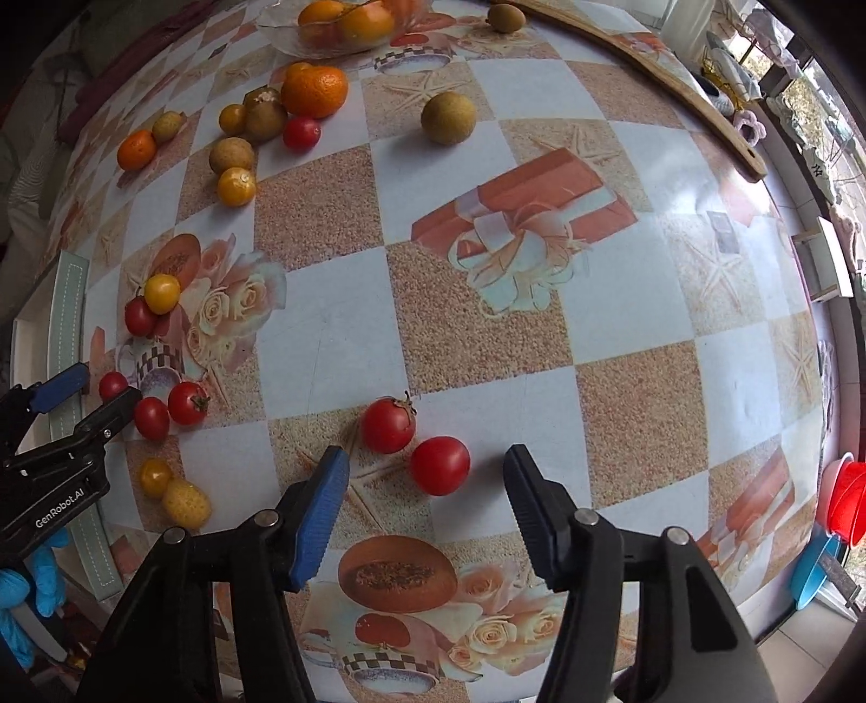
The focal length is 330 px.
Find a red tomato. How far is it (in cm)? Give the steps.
Pixel: (440, 459)
Opposite edges: (410, 466), (469, 466)
Apparent size = 469 - 410 = 59 px
True size ≈ 2.1 cm
Depth = focal length · true size / apparent size = 330 · 2.1 / 59 = 11.7 cm
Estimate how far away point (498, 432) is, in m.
0.125
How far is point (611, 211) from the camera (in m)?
0.124
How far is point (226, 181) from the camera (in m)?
0.126
